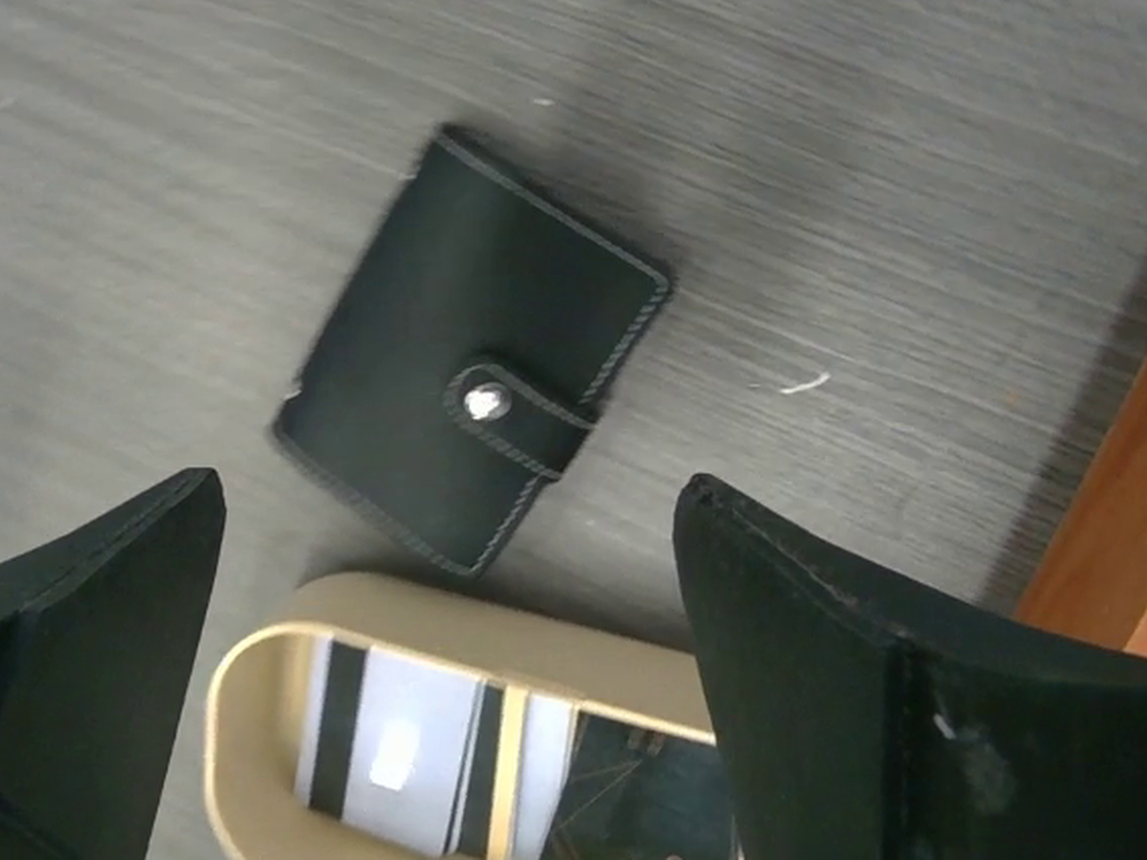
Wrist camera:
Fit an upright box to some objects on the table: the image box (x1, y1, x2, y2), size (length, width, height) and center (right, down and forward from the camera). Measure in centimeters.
black leather wallet: [273, 125, 672, 575]; [10.2, 7.6, 2.7]; [-3.0, -1.9, 23.9] cm

